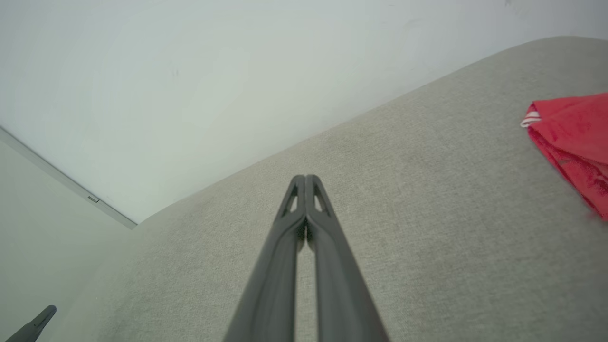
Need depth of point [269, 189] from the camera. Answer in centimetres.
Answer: 38.7
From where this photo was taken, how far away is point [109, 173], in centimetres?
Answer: 82.7
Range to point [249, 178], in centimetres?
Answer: 46.9
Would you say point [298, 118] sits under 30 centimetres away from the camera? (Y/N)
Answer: N
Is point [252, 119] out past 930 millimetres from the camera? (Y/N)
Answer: N
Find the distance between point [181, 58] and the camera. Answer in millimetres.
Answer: 572
